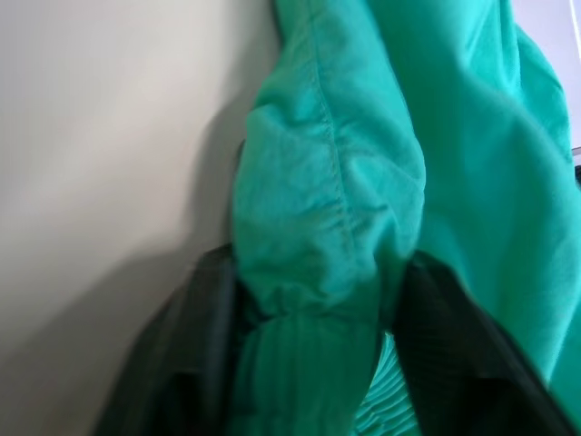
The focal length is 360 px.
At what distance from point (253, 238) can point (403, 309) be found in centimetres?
3.6

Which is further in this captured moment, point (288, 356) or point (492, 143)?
point (492, 143)

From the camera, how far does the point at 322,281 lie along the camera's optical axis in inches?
2.84

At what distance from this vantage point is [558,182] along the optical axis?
9.4 centimetres

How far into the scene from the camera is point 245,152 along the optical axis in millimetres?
88

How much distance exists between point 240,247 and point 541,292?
0.082 meters

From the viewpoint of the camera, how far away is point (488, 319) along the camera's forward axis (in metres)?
0.067

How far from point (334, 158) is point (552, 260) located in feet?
0.215

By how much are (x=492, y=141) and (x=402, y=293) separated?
5.9 cm

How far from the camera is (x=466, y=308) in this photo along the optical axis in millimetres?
67

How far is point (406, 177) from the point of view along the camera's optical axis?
0.287ft

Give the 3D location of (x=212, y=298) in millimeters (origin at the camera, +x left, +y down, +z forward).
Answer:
(13, 15, 66)

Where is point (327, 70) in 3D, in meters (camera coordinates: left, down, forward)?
(-0.011, -0.039, 0.093)

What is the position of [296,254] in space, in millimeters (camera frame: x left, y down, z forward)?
(-2, 8, 75)

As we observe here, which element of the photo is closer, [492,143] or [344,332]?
[344,332]

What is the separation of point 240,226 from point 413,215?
4.2cm

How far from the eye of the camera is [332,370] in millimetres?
70

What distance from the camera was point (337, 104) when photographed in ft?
0.296

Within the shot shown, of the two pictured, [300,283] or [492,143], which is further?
[492,143]

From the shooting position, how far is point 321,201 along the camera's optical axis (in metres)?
0.078
